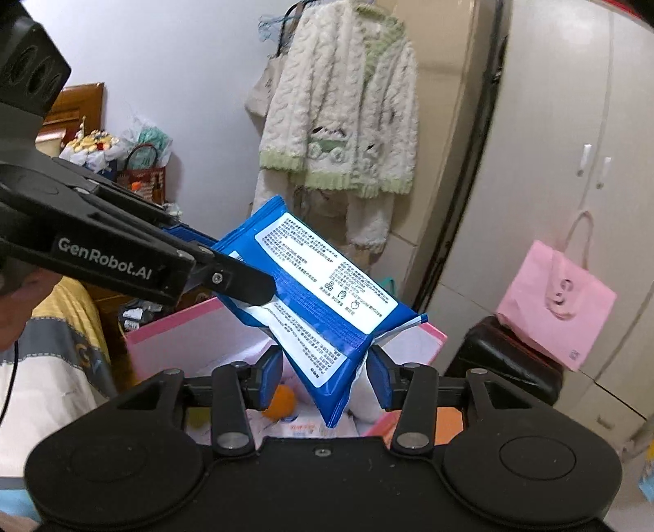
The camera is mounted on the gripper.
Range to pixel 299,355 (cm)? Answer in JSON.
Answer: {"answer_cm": 13.8}
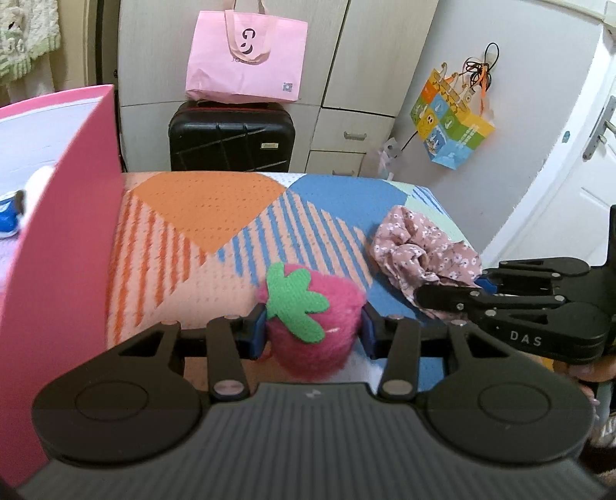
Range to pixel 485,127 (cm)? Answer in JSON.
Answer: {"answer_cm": 62.4}
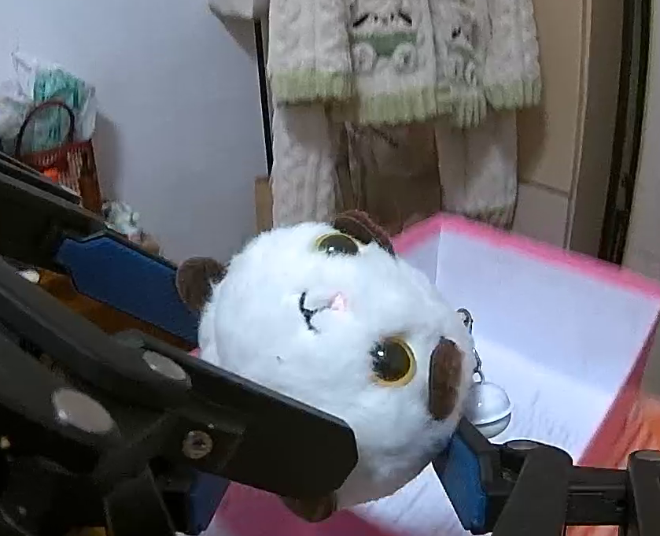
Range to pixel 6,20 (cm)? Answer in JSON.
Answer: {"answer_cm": 105.9}
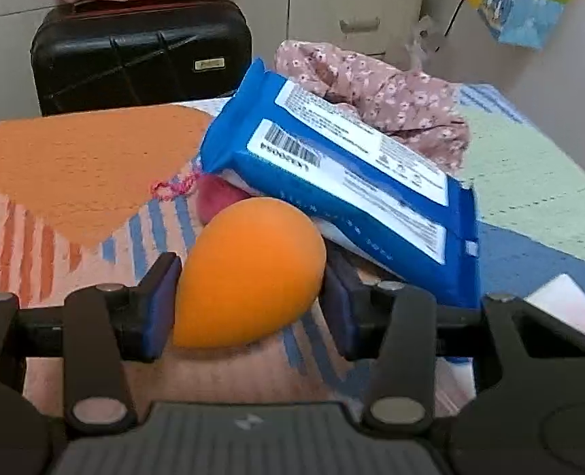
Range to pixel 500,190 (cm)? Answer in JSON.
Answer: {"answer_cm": 26.4}
